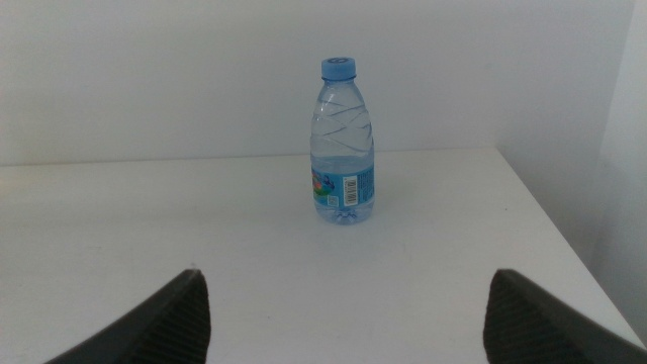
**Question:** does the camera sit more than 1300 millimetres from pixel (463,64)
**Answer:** nope

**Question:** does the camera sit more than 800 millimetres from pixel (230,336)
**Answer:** nope

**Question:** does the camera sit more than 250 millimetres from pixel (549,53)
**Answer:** yep

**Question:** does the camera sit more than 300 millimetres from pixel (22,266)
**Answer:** yep

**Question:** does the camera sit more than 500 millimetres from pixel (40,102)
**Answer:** yep

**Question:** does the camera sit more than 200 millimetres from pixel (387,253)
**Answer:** yep

